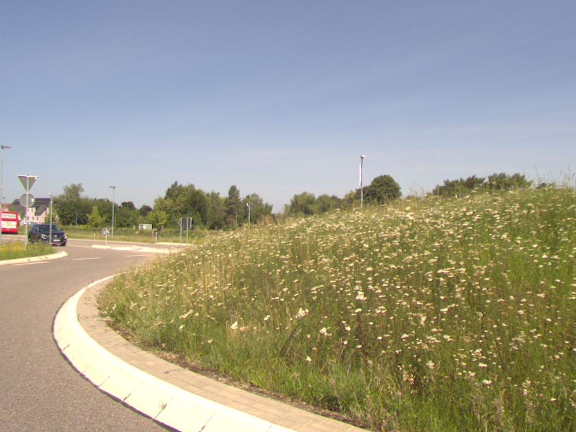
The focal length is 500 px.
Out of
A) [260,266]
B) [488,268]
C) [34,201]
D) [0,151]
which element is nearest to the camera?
[488,268]

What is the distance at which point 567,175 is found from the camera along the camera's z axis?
8865mm

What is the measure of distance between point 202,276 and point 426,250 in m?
3.49

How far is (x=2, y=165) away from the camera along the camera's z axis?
33.1 metres

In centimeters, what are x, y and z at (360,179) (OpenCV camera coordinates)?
(524, -256, 3616)

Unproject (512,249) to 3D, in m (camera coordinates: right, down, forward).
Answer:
(2.34, 0.34, 5.26)

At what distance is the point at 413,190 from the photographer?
11.7m

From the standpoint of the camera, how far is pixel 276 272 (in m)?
6.78

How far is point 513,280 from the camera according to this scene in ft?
16.2

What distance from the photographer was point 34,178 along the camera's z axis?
74.5 feet

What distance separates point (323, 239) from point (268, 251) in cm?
100

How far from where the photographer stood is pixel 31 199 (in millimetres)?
22665

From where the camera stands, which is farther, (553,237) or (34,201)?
(34,201)

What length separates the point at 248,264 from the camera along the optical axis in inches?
261

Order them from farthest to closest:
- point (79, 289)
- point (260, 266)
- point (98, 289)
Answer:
point (79, 289)
point (98, 289)
point (260, 266)

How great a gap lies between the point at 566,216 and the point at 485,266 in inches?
53.9

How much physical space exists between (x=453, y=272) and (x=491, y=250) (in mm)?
835

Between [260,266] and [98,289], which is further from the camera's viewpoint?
[98,289]

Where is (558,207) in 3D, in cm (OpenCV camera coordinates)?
(356, -11, 664)

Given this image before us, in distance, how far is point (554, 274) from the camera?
4865 millimetres

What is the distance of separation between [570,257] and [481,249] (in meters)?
1.00

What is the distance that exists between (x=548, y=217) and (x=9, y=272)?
15.5 m
